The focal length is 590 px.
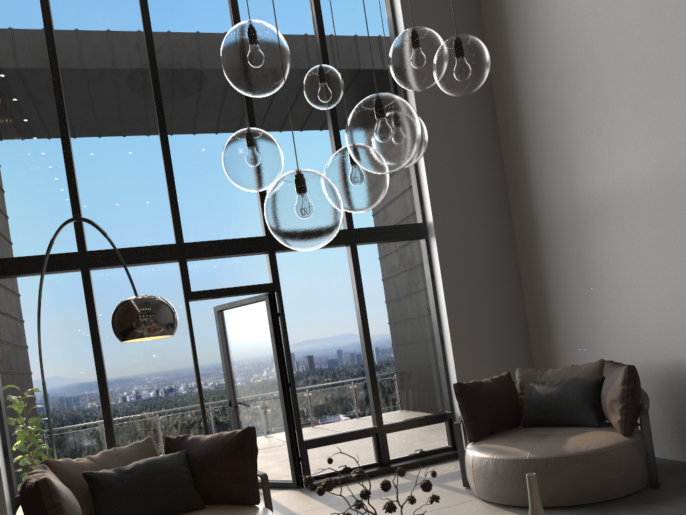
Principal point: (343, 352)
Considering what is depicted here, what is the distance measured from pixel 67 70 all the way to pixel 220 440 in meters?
3.92

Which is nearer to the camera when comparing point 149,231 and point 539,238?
point 149,231

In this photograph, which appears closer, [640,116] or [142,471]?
[142,471]

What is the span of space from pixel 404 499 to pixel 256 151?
11.2ft

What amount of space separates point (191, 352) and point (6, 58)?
308 cm

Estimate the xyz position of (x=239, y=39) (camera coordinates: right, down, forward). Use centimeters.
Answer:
(-34, -102, 191)

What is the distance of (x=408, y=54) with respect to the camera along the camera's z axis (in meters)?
2.12

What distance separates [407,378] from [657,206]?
111 inches

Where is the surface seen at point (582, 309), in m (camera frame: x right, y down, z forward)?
(2.28, -0.41, 5.58)

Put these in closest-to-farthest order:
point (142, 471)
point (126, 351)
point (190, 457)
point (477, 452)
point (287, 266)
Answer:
point (142, 471)
point (190, 457)
point (477, 452)
point (126, 351)
point (287, 266)

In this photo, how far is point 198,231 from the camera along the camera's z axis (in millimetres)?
5677

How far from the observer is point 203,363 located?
881 inches

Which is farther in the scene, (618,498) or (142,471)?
(618,498)

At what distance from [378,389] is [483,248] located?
1.91 m

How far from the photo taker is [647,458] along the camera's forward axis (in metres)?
4.15

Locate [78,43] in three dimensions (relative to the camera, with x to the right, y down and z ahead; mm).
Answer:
(-2446, -2864, 5426)

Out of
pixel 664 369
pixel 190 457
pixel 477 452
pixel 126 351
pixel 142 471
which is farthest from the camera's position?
pixel 126 351

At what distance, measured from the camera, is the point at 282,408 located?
5845 mm

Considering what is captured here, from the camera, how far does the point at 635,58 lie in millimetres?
4611

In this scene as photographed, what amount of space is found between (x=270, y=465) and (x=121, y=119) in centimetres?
366

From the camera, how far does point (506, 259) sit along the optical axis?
20.9 feet

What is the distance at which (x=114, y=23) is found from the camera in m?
5.53

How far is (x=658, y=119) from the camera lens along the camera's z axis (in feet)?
14.7
